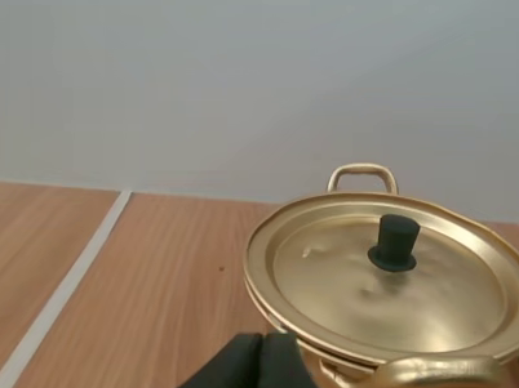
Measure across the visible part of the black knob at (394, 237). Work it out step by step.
True size ≈ 3.2 cm
Opposite edges: (390, 271), (397, 214)
Size in the image = √((397 − 390)² + (271 − 214)²) = 57 px
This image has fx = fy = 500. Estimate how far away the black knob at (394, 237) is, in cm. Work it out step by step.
Depth = focal length × true size ÷ size in the image = 500 × 3.2 ÷ 57 = 28.1 cm
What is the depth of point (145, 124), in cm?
45.0
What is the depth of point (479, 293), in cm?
27.6
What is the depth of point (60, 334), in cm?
31.3
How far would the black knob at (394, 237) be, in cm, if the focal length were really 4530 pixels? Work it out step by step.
Depth = focal length × true size ÷ size in the image = 4530 × 3.2 ÷ 57 = 254.3 cm
